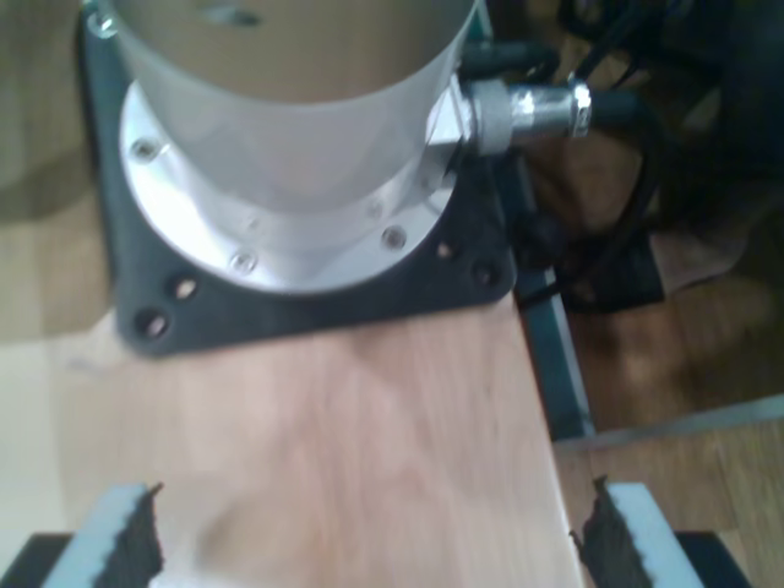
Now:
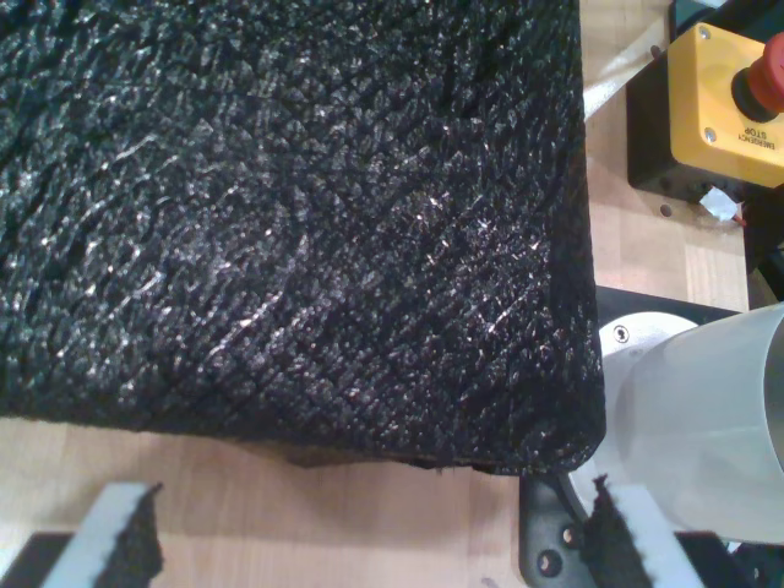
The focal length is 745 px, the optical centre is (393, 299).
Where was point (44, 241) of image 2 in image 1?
out of view
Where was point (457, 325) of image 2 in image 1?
out of view
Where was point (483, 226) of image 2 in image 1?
out of view
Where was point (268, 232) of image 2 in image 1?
out of view
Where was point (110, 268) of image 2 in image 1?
out of view
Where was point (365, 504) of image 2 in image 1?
out of view
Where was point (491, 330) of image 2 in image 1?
out of view
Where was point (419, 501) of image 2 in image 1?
out of view
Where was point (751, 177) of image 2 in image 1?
out of view
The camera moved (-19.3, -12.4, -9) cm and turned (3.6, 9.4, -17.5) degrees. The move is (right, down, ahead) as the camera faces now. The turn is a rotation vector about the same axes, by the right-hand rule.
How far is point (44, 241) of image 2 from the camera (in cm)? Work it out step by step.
In image 1: out of view, so can't triangulate
Estimated depth ≈ 20.4 cm
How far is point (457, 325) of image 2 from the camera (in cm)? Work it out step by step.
In image 1: out of view, so can't triangulate
Estimated depth ≈ 24.0 cm
